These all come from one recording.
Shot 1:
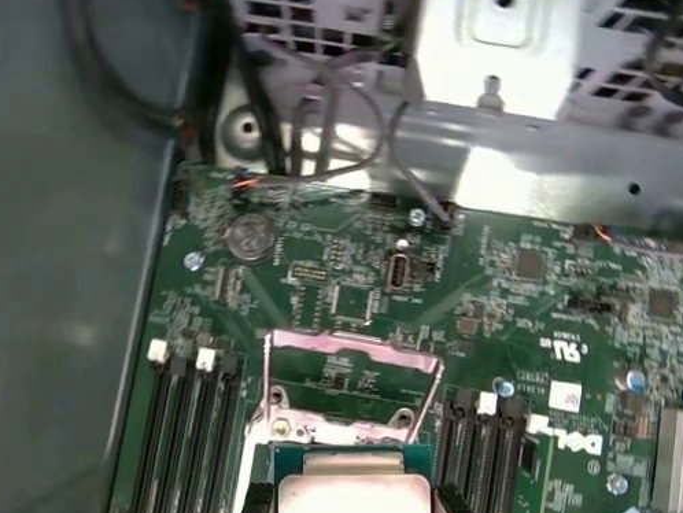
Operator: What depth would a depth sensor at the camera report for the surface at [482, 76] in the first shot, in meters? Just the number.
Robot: 0.166
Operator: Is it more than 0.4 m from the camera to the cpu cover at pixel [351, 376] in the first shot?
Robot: No
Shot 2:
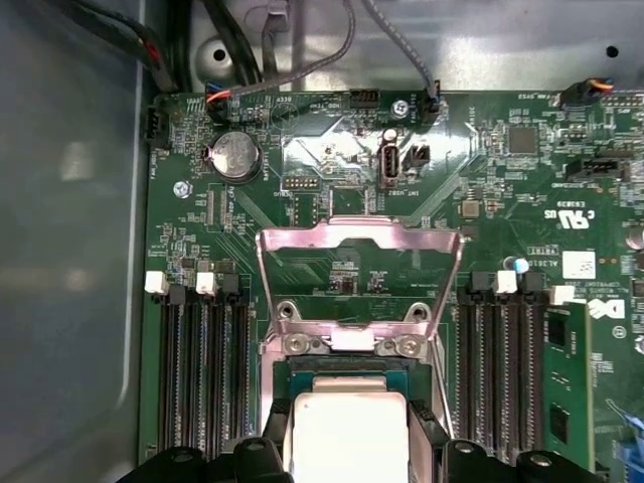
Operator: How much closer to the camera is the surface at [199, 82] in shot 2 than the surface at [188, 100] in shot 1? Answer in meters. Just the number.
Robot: 0.057
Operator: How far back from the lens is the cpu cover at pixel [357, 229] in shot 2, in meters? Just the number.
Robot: 0.115
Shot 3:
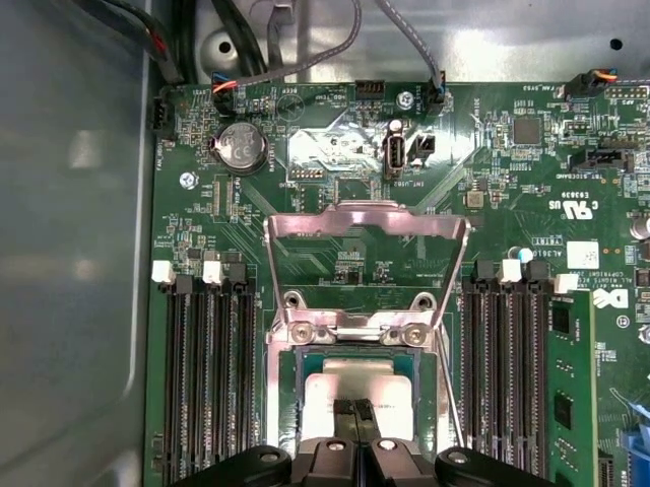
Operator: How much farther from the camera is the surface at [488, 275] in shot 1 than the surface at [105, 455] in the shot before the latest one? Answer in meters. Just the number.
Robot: 0.090
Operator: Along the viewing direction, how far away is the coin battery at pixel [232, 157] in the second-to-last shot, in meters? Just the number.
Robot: 0.168
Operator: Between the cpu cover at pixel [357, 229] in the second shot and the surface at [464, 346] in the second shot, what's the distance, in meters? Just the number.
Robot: 0.081
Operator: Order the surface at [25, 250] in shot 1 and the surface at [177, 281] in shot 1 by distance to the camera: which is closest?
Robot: surface at [25, 250] in shot 1
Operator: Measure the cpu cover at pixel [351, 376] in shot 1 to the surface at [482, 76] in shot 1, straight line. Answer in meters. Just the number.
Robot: 0.131
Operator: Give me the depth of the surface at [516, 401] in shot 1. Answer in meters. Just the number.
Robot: 0.222
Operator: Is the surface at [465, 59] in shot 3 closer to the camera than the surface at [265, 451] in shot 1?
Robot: Yes
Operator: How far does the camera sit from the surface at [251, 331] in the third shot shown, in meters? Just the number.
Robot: 0.169
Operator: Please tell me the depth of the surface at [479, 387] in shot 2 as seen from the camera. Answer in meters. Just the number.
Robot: 0.161
